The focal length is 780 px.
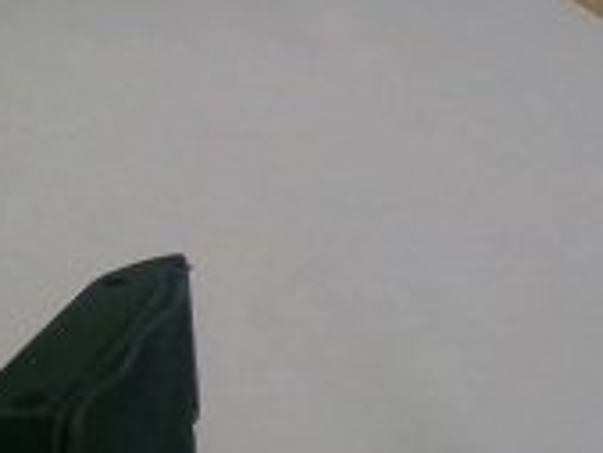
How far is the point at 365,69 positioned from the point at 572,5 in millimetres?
189

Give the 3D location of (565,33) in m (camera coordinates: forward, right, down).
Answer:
(0.397, 0.139, -0.101)

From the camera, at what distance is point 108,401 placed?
0.06 m

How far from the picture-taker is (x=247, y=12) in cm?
32.4

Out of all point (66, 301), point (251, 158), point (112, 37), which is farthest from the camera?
point (112, 37)

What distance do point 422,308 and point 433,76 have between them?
139 millimetres

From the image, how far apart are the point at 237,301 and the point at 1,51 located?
0.403 ft

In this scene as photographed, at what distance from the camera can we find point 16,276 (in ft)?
0.63

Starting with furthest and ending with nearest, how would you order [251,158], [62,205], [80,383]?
[251,158]
[62,205]
[80,383]

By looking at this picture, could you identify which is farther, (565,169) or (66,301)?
(565,169)

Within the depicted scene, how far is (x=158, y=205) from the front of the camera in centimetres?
22.3

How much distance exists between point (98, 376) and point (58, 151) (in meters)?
0.18

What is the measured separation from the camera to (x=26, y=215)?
0.21 meters

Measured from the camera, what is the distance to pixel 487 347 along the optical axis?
21.0 centimetres

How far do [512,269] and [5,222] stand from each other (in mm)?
145

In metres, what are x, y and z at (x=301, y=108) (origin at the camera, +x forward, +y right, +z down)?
(0.278, 0.001, -0.041)

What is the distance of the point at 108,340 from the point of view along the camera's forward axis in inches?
2.64

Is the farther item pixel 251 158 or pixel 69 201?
pixel 251 158

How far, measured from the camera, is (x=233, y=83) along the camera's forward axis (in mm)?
280

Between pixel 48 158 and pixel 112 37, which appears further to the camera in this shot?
pixel 112 37

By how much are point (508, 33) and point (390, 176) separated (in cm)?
15.8

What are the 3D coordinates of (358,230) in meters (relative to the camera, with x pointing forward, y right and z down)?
(0.235, 0.018, 0.001)

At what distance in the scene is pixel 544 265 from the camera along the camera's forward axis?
24.4 cm
